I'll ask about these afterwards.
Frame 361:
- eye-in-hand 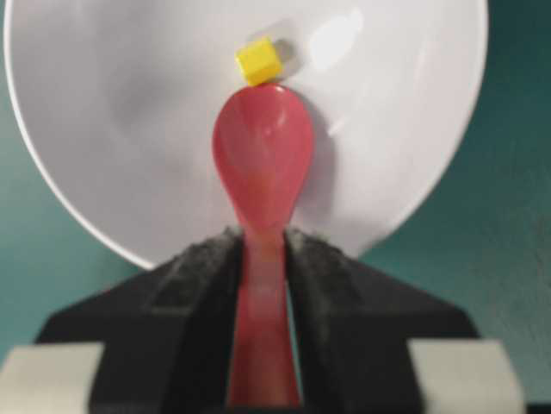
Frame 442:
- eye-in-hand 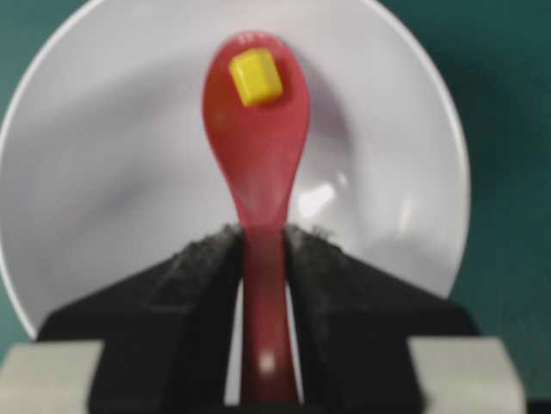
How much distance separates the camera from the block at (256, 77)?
0.184 metres

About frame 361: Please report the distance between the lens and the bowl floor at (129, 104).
0.206 metres

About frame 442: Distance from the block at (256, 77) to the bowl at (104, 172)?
0.069 metres

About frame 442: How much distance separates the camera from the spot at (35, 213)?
0.190 metres

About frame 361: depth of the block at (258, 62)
0.202 metres

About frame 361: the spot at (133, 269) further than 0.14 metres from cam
yes

